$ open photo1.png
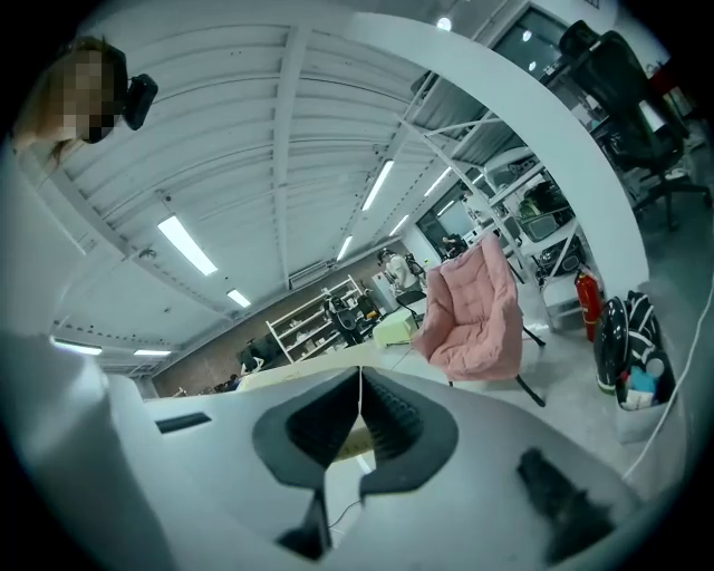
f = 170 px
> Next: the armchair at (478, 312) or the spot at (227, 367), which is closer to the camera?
the armchair at (478, 312)
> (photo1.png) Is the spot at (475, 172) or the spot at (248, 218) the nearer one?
the spot at (248, 218)
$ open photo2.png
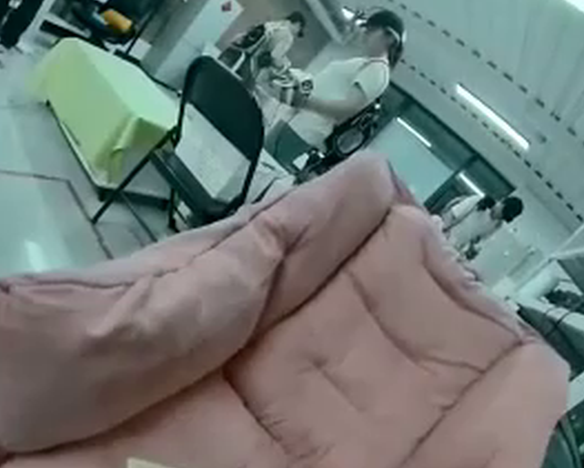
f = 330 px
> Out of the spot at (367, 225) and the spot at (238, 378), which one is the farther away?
the spot at (367, 225)
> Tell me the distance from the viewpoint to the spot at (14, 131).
1.45 m
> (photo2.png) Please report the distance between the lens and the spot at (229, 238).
0.48 m
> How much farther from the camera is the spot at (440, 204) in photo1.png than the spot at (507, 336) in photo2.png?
4.36 m
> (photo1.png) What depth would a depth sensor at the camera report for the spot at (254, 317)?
4.79 m
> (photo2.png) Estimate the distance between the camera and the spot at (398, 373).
0.58 m
